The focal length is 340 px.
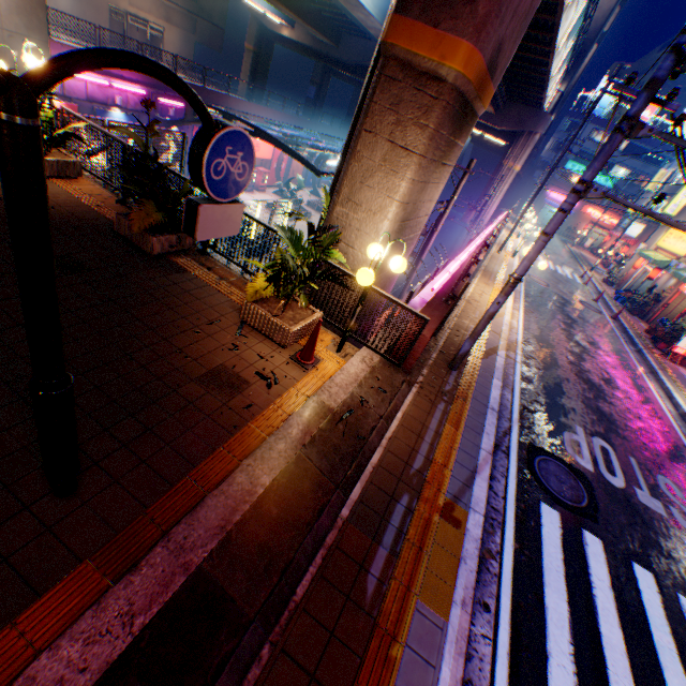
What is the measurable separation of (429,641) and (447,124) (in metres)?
7.14

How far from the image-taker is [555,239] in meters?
48.5

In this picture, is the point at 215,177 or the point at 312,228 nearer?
the point at 215,177

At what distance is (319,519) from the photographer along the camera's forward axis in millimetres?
3928

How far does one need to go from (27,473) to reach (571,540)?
23.4 ft

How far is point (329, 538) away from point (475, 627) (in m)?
1.92

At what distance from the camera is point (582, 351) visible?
43.1 feet

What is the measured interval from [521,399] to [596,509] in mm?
2757

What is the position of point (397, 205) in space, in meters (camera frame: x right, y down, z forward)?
(0.99, -2.53, 6.29)

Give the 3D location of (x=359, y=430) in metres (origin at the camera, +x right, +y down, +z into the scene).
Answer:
(0.25, 1.32, 5.17)

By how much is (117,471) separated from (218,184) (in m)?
2.92

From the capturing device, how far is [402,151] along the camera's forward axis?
19.3 ft

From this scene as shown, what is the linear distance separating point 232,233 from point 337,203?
13.7 feet

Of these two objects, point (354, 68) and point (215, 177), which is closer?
point (215, 177)

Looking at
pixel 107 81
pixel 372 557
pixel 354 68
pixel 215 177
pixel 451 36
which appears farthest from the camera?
pixel 354 68

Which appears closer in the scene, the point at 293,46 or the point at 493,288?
the point at 493,288

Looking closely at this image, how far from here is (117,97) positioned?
20297 mm

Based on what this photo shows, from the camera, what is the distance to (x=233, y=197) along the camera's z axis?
2838 millimetres

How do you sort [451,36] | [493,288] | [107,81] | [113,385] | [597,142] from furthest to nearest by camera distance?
[597,142] → [107,81] → [493,288] → [451,36] → [113,385]

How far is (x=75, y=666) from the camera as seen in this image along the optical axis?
2314 millimetres

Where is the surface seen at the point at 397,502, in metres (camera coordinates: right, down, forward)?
(0.72, 2.11, 4.54)

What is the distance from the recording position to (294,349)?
6023 millimetres

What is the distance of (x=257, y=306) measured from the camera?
19.2 feet
